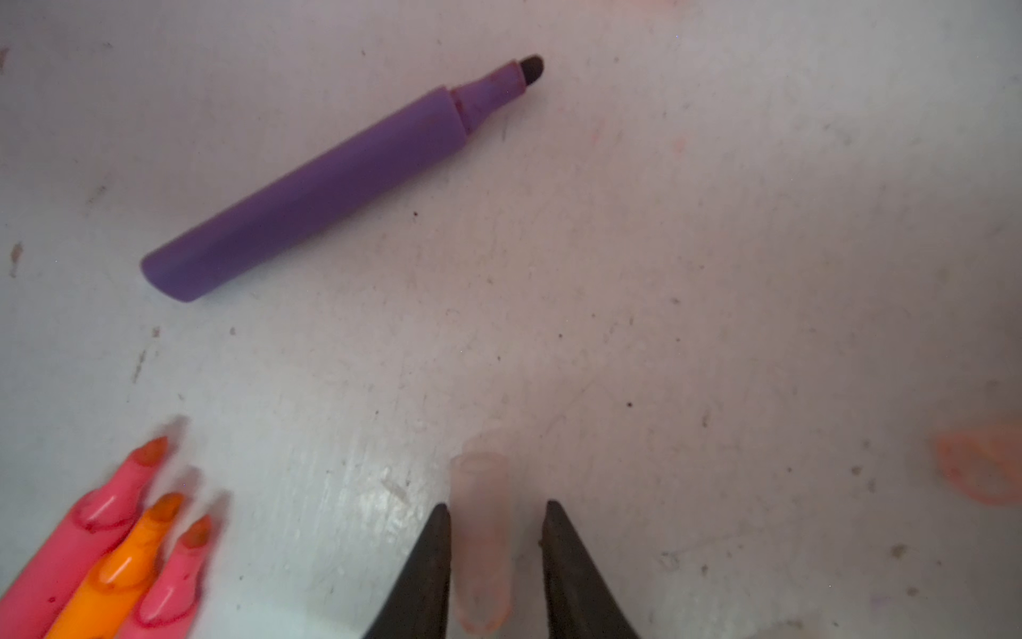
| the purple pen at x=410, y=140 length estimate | 12 centimeters |
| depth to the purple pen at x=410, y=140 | 9 centimeters |
